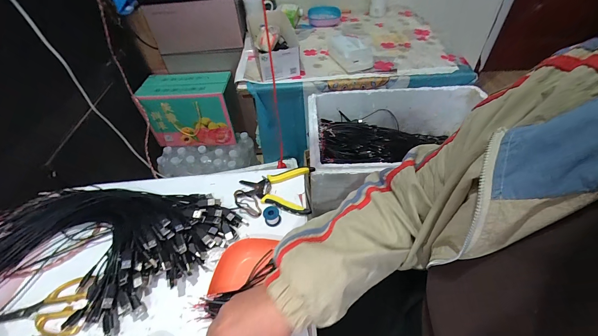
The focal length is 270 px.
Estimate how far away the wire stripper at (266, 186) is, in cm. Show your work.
Edge pixels: (238, 208), (309, 206)
Real span: about 14.7 cm
Apparent span = sqrt((309 - 238)^2 + (208 - 206)^2) = 71 px
Depth = focal length * real span / apparent span = 270 * 14.7 / 71 = 55.9 cm
